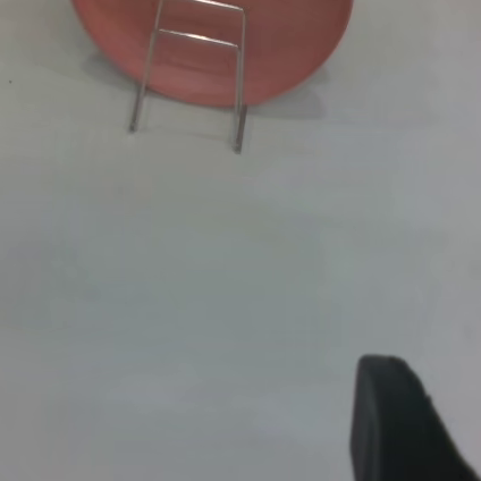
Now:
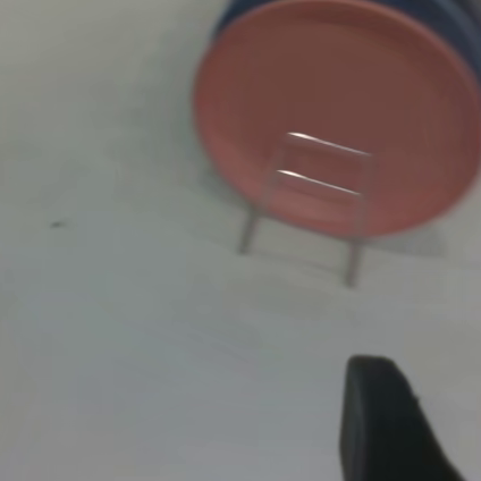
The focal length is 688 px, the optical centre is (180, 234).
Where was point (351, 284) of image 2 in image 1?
[239, 152]
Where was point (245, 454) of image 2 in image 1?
[150, 312]
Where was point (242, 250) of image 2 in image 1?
[130, 127]
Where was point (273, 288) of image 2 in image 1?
[165, 161]
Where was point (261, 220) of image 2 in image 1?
[147, 99]
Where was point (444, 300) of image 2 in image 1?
[325, 156]
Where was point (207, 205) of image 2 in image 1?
[91, 89]
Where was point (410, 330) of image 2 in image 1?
[296, 186]
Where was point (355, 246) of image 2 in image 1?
[240, 116]
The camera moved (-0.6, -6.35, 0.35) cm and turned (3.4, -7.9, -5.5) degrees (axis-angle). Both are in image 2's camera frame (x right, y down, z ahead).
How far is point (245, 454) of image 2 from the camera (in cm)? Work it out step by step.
Match in image 1: (150, 312)
Lens distortion: small
With the camera's turn undone = (150, 312) rotated by (-3.4, 7.9, 5.5) degrees = (236, 355)
Disparity in y = 355 − 454 = -99 px
Pixels from centre = 355 − 234 = 121 px
Depth = (focal length × move down − pixels from centre × move ahead) / disparity = (688 × (-6.35) − 121 × 0.35) / (-99) = (-4368.8 − 42.35) / (-99) = -4411.15 / (-99) = 44.6 cm
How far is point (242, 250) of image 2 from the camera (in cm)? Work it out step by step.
Match in image 1: (130, 127)
Lens distortion: small
With the camera's turn undone = (130, 127) rotated by (-3.4, 7.9, 5.5) degrees = (233, 169)
Disparity in y = 169 − 250 = -81 px
Pixels from centre = 169 − 234 = -65 px
Depth = (focal length × move down − pixels from centre × move ahead) / disparity = (688 × (-6.35) − (-65) × 0.35) / (-81) = (-4368.8 − (-22.75)) / (-81) = -4346.05 / (-81) = 53.7 cm
